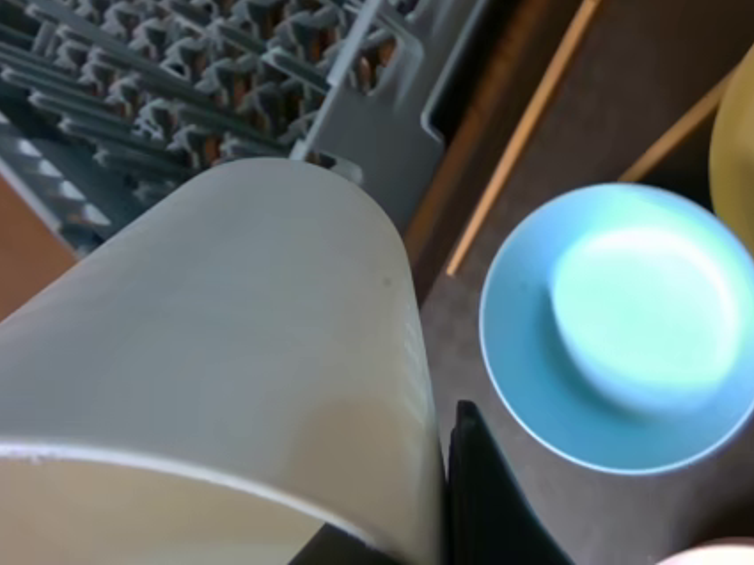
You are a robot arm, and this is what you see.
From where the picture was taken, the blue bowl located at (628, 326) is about 28cm away.
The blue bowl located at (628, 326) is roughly 12cm across.
